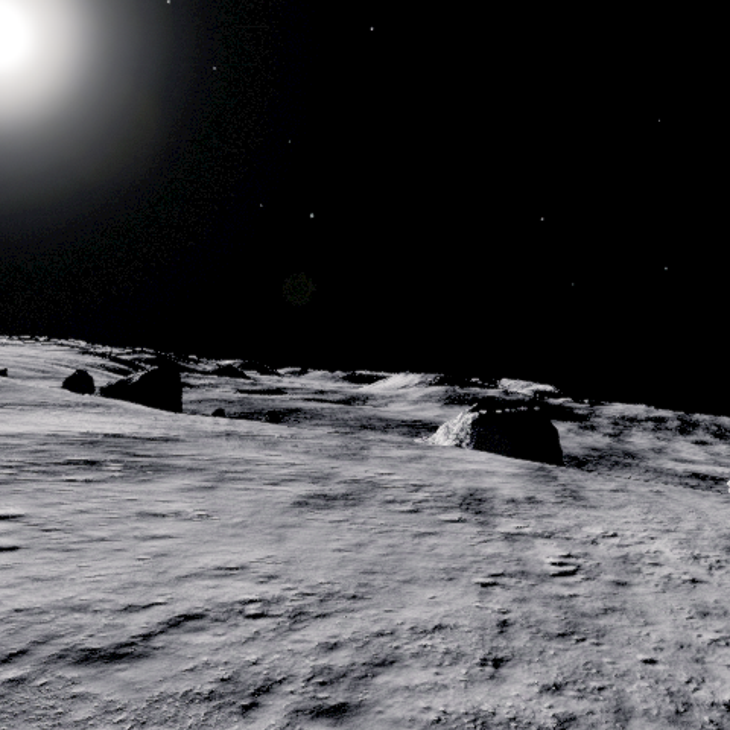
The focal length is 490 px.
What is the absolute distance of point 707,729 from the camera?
7952 millimetres

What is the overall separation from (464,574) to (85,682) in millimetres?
9863

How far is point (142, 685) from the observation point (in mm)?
7795

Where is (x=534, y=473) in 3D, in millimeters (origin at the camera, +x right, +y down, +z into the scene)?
(12686, 8218, 35920)

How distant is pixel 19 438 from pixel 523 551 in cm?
2782

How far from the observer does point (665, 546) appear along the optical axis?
19.6m

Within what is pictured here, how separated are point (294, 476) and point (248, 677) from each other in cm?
1840

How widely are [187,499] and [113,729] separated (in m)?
13.4

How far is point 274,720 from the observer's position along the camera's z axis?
7257 millimetres

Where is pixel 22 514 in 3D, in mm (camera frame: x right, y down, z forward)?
(-10775, 4773, 15770)

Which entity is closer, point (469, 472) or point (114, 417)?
point (469, 472)

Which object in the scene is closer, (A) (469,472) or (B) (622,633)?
(B) (622,633)

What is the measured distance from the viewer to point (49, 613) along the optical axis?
975 centimetres

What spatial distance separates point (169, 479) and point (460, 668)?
1726cm

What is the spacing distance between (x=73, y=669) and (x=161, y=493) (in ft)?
41.6

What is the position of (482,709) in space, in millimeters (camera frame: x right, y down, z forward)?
(1939, 5648, 7951)

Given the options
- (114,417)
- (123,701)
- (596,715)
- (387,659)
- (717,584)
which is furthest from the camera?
(114,417)

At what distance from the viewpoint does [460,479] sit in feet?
101

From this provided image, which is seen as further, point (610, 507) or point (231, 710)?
point (610, 507)

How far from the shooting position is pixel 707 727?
7998 mm

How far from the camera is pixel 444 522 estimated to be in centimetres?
2036

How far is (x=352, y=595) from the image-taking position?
12.0 meters

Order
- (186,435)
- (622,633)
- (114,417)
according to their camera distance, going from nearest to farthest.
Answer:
(622,633)
(186,435)
(114,417)
